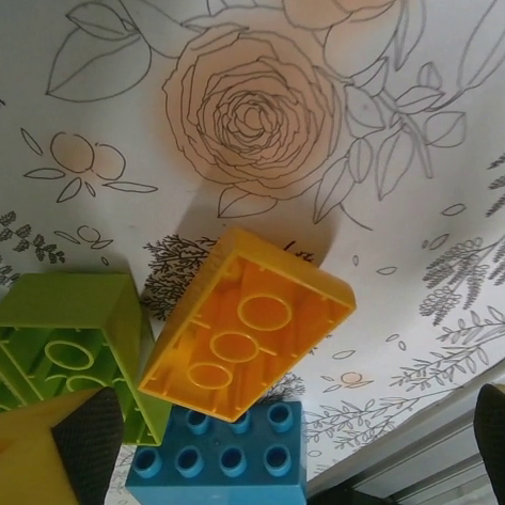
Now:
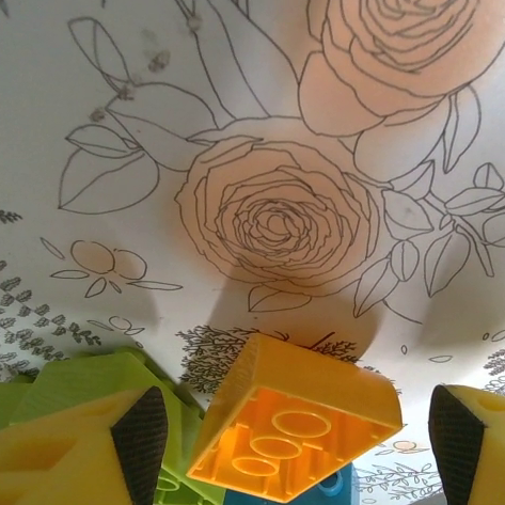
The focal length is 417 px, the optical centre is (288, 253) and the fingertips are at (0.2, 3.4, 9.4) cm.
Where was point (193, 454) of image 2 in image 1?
[149, 362]
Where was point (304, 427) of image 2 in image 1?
[266, 318]
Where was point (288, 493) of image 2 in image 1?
[237, 409]
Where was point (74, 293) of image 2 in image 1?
[45, 196]
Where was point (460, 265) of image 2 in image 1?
[406, 165]
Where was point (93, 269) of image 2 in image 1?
[70, 167]
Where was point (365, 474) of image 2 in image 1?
[313, 418]
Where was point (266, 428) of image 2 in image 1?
[228, 322]
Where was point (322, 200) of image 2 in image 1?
[294, 93]
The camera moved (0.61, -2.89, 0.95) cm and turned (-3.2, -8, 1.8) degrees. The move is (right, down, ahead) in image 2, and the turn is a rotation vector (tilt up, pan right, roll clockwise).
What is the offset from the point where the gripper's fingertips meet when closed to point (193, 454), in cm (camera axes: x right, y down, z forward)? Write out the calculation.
In image 1: (149, 362)
Lens distortion: small
Corrected for the turn = (149, 362) rotated by (3.2, 8, -1.8) degrees = (215, 337)
Parallax in y = 337 - 454 = -117 px
Pixels from centre = 337 - 253 = 84 px
Depth = (focal length * move down - pixels from centre * move ahead) / parallax = (417 * (-2.89) - 84 * 0.95) / (-117) = (-1205.13 - 79.8) / (-117) = -1284.93 / (-117) = 11.0 cm
Right of the camera = (x - centre x) * depth / focal length = (193 - 288) * 11.0 / 417 = -2.5 cm
Down from the camera = (y - centre y) * depth / focal length = (454 - 253) * 11.0 / 417 = 5.3 cm
Offset = (right, down, depth) - fingertips = (-2.5, 5.3, 11.0) - (0.2, 3.4, 9.4) = (-2.7, 1.9, 1.6) cm
Between the fingers? no
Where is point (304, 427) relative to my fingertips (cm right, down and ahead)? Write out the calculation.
In image 1: (266, 318)
Lens distortion: small
Corrected for the turn = (266, 318) rotated by (3.2, 8, -1.8) degrees = (326, 294)
Parallax in y = 294 - 427 = -133 px
Pixels from centre = 294 - 253 = 41 px
Depth = (focal length * move down - pixels from centre * move ahead) / parallax = (417 * (-2.89) - 41 * 0.95) / (-133) = (-1205.13 - 38.95) / (-133) = -1244.08 / (-133) = 9.4 cm
Right of the camera = (x - centre x) * depth / focal length = (304 - 288) * 9.4 / 417 = 0.4 cm
Down from the camera = (y - centre y) * depth / focal length = (427 - 253) * 9.4 / 417 = 3.9 cm
Offset = (right, down, depth) - fingertips = (0.4, 3.9, 9.4) - (0.2, 3.4, 9.4) = (0.2, 0.5, 0.0) cm
Between the fingers? yes
